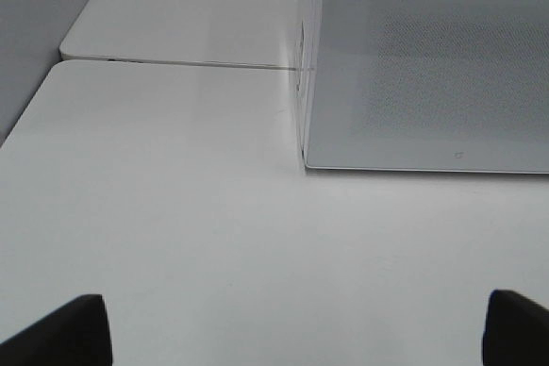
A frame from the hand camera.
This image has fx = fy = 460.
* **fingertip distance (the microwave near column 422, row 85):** 39 centimeters
